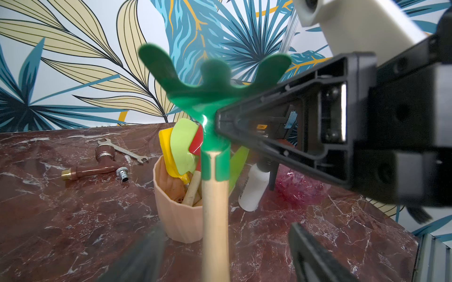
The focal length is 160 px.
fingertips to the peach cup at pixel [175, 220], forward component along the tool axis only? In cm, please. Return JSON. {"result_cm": 9.8}
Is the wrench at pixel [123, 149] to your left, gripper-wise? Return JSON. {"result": true}
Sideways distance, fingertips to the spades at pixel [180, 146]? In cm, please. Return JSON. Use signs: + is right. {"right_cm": -8.5}
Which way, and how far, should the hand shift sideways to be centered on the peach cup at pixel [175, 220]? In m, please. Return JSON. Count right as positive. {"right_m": -0.074}
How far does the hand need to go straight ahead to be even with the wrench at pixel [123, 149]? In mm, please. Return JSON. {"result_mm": 312}
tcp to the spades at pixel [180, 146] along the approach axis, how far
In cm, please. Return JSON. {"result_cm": 19.9}
